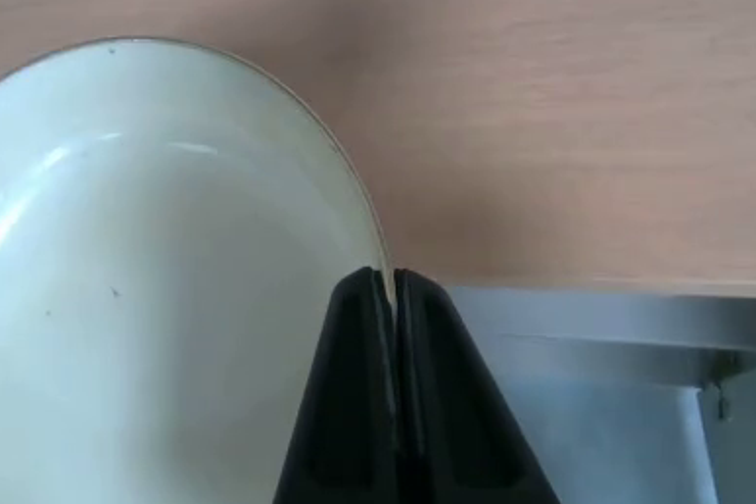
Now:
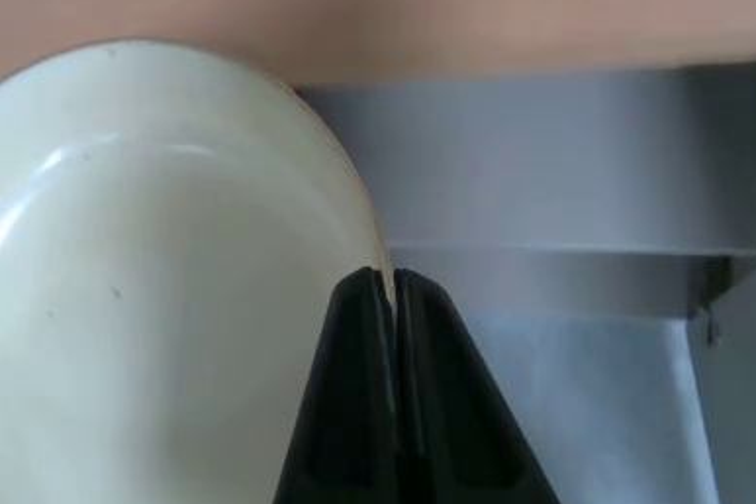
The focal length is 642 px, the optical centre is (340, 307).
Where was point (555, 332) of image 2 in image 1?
[567, 391]
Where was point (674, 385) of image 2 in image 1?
[687, 448]
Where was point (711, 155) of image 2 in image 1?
hidden
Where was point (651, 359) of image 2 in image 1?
[664, 422]
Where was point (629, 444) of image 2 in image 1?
out of view
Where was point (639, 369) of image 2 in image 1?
[652, 431]
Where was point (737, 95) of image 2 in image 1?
hidden
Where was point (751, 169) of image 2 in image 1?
out of view
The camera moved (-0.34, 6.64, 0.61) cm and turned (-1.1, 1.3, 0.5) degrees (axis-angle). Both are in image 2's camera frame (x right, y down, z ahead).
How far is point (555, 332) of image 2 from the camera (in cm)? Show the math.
Match in image 1: (567, 391)
Lens distortion: small
Without the rotation = (567, 391) rotated by (1.1, -1.3, -0.5) degrees = (551, 376)
Shift in y = 376 - 332 = 44 px
Pixels from centre = 376 - 307 = 69 px
Depth = (focal length * move down - pixels from centre * move ahead) / shift = (642 * 6.64 - 69 * 0.61) / 44 = (4262.88 - 42.09) / 44 = 4220.79 / 44 = 95.9 cm
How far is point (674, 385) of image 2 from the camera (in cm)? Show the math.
Match in image 1: (687, 448)
Lens distortion: small
Without the rotation = (687, 448) rotated by (1.1, -1.3, -0.5) degrees = (668, 431)
Shift in y = 431 - 385 = 46 px
Pixels from centre = 431 - 307 = 124 px
Depth = (focal length * move down - pixels from centre * move ahead) / shift = (642 * 6.64 - 124 * 0.61) / 46 = (4262.88 - 75.64) / 46 = 4187.24 / 46 = 91.0 cm
